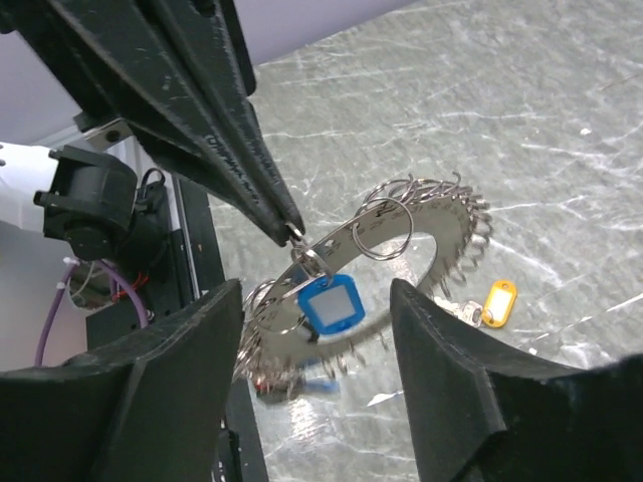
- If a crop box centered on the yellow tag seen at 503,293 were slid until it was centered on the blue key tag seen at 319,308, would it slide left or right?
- Left.
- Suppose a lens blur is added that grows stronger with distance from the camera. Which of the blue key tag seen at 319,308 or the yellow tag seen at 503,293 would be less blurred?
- The blue key tag.
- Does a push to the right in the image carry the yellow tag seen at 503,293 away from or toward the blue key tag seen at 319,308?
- Away from.
